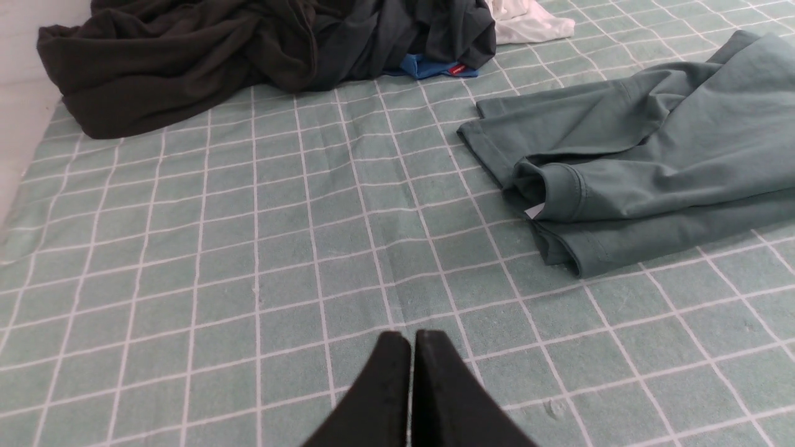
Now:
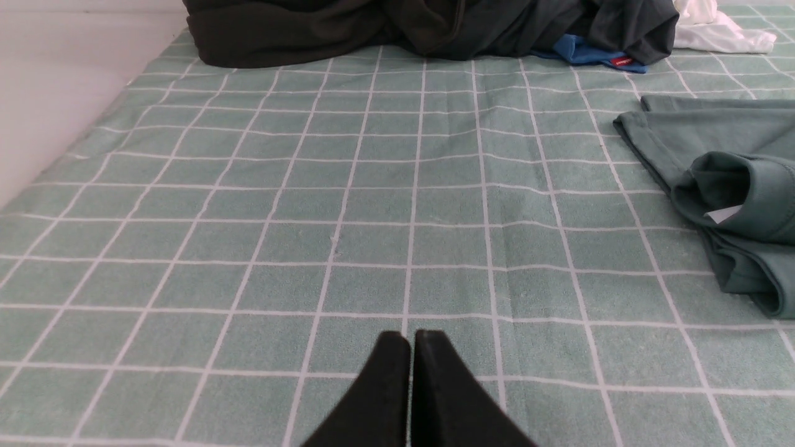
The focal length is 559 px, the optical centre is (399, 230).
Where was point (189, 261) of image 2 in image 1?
[139, 339]
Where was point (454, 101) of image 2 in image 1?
[328, 135]
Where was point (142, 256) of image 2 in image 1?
[98, 343]
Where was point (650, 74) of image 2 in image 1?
[481, 76]
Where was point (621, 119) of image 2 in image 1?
[462, 130]
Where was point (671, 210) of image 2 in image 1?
[505, 205]
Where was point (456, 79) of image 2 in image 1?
[324, 111]
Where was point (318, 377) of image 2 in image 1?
[271, 407]
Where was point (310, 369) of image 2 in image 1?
[263, 403]
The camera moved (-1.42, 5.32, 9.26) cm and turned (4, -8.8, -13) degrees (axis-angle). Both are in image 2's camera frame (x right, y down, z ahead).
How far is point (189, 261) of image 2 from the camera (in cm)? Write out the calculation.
Same point in image 1: (139, 339)
Lens distortion: small
Without the rotation = (139, 339) rotated by (-4, 8.8, 13) degrees = (213, 323)
Disparity in y = 323 - 261 = 62 px
Pixels from centre = 323 - 230 = 93 px
Depth = (focal length × move down - pixels from centre × move ahead) / disparity = (559 × 5.32 - 93 × 9.26) / 62 = (2973.88 - 861.18) / 62 = 2112.7 / 62 = 34.1 cm
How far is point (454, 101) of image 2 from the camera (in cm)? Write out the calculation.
Same point in image 1: (328, 135)
Lens distortion: small
Without the rotation = (328, 135) rotated by (-4, 8.8, 13) degrees = (432, 171)
Disparity in y = 171 - 101 = 70 px
Pixels from centre = 171 - 230 = -59 px
Depth = (focal length × move down - pixels from centre × move ahead) / disparity = (559 × 5.32 - (-59) × 9.26) / 70 = (2973.88 - (-546.34)) / 70 = 3520.22 / 70 = 50.3 cm
